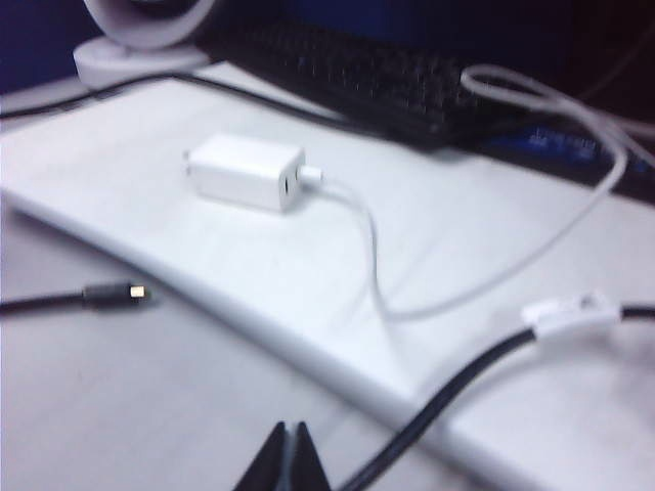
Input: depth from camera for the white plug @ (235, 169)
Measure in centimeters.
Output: 30.8
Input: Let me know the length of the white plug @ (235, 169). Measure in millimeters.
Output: 76
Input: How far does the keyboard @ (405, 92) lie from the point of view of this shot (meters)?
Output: 0.410
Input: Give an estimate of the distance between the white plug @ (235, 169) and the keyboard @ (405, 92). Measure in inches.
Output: 7.2
